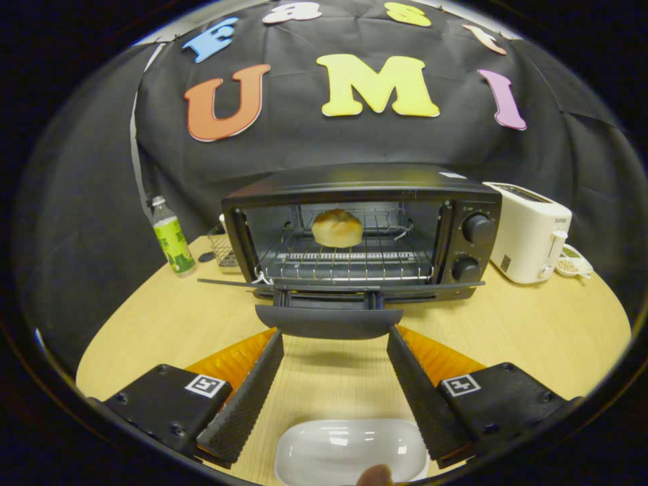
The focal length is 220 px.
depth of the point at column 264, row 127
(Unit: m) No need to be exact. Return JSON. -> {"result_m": 0.53}
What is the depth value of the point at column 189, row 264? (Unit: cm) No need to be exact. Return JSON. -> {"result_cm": 42}
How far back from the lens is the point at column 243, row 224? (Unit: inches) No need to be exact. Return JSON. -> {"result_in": 10}
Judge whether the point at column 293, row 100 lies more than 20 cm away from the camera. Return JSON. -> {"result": true}
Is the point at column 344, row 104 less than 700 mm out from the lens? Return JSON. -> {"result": true}
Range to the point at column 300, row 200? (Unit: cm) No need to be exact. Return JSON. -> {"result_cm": 22}
